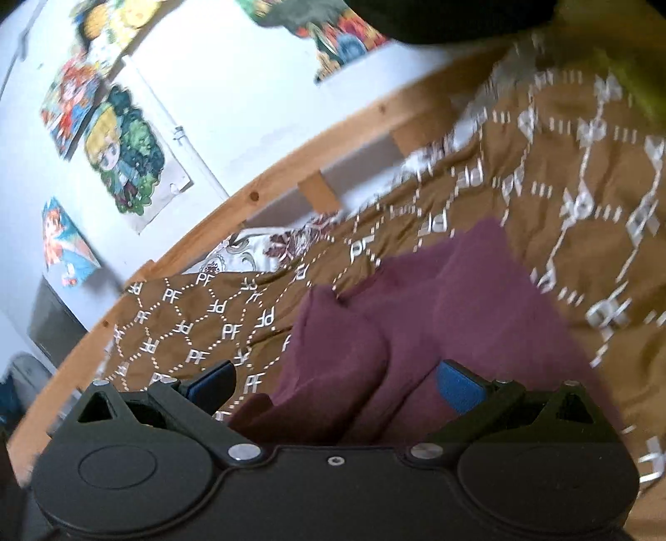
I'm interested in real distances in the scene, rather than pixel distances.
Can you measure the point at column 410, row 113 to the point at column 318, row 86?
184 mm
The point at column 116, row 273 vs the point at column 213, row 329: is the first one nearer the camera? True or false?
False
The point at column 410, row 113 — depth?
441 mm
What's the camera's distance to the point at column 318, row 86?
490 mm
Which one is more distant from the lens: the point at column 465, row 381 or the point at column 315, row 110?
The point at column 315, row 110
